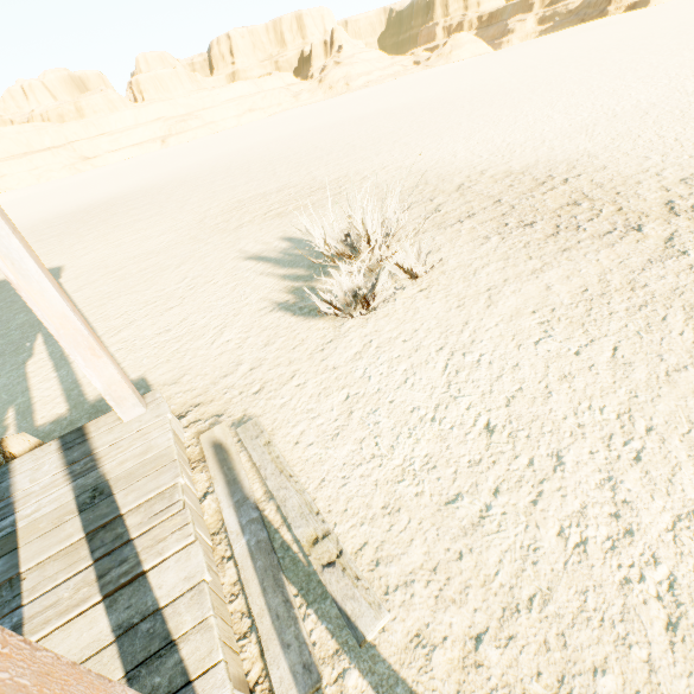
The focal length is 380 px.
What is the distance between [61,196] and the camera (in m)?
36.4

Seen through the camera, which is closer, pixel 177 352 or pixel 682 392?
pixel 682 392

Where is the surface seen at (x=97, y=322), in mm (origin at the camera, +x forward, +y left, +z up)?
(6345, 4065, 405)

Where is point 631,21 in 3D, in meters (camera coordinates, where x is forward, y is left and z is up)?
(48.45, -36.88, 42.02)

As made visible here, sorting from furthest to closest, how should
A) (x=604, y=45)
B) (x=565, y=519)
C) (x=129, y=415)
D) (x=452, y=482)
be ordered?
1. (x=604, y=45)
2. (x=129, y=415)
3. (x=452, y=482)
4. (x=565, y=519)

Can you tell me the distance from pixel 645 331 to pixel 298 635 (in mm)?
3278

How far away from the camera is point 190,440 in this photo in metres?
3.34

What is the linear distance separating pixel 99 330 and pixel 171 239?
483 cm

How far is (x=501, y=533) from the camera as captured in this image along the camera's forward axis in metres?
2.04

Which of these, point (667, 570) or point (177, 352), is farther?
point (177, 352)

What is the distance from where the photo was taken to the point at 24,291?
95.8 inches

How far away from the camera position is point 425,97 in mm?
28073

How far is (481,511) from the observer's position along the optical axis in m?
2.17

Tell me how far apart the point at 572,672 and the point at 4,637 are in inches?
76.6

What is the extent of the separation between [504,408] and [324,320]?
93.2 inches

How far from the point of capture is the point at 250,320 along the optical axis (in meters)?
4.96

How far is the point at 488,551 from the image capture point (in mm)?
1987

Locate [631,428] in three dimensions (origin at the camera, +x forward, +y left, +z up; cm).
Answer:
(234, -180, -52)

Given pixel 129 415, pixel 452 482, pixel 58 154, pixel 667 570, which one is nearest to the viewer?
pixel 667 570

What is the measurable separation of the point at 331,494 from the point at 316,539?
1.11 feet

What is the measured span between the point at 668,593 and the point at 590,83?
18744 millimetres

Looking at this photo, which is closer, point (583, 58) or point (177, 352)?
point (177, 352)

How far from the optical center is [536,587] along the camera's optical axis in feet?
5.90
